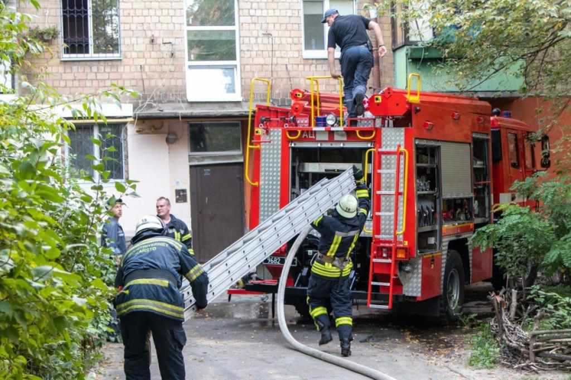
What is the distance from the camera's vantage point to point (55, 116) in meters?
6.09

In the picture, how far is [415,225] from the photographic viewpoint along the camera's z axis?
9.50 meters

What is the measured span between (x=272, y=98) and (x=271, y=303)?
603 cm

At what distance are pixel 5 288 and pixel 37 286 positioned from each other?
120mm

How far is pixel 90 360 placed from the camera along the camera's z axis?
6301 mm

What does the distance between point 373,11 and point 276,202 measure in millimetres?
7227

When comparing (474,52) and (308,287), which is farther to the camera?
(474,52)

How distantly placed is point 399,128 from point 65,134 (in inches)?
205

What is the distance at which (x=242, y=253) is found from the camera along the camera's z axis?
7.84 meters

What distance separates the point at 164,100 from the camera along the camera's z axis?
55.1 feet

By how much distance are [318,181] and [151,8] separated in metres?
7.93

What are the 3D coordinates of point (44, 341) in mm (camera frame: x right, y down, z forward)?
(-1080, 681, 3768)

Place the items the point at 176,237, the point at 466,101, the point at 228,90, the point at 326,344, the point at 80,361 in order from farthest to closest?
the point at 228,90 > the point at 466,101 > the point at 326,344 > the point at 176,237 > the point at 80,361

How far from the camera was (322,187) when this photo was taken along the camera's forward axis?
925 centimetres

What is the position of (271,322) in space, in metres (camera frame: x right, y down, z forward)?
(-0.18, 1.74, 11.02)

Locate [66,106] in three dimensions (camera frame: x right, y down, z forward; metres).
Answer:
(-1.49, -0.57, 5.73)

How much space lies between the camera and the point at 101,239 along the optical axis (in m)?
10.1

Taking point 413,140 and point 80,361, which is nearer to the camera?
point 80,361

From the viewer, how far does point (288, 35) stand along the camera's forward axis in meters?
17.2

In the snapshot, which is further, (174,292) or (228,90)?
(228,90)

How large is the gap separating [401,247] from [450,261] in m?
1.44

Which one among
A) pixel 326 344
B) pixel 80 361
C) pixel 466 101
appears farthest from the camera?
pixel 466 101

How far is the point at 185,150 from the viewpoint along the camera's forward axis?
16969mm
